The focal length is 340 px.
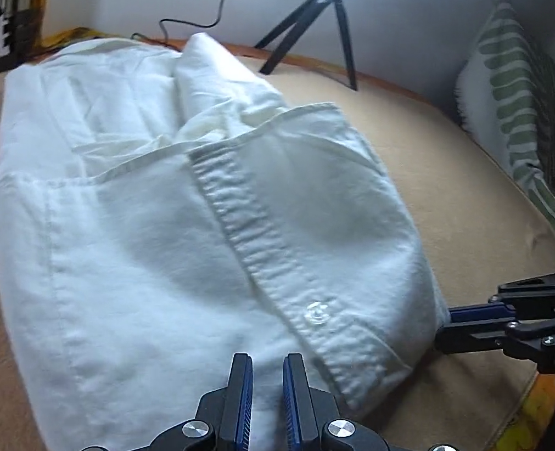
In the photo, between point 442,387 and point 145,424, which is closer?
point 145,424

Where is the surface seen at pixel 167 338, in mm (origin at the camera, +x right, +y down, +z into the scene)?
(-41, 41, 116)

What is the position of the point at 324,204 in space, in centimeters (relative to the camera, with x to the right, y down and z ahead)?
(2.3, -1.1, 17.1)

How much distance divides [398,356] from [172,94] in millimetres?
258

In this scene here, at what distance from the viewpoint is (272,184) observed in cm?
17.1

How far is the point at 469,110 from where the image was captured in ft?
2.396

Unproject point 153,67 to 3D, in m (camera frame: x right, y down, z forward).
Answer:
(-0.122, -0.163, 0.302)

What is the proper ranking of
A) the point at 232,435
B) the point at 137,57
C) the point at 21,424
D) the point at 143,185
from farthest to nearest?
the point at 137,57
the point at 143,185
the point at 21,424
the point at 232,435

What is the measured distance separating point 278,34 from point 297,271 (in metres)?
0.481

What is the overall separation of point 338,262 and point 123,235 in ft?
0.330

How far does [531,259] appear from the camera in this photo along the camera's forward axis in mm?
374

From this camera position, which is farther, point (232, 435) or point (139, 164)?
point (139, 164)

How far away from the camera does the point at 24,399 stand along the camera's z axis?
96 mm

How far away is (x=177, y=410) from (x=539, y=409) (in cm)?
26.7

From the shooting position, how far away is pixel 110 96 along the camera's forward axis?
0.800ft

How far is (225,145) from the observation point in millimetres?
177

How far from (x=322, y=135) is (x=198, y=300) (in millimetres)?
109

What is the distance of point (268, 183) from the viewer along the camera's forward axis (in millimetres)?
171

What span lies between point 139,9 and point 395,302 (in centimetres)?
49.4

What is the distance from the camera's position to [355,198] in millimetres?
175

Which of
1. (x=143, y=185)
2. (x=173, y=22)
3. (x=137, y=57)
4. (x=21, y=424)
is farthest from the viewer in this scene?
(x=173, y=22)

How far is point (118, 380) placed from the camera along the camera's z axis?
0.098 meters

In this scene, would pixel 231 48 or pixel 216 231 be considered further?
pixel 231 48
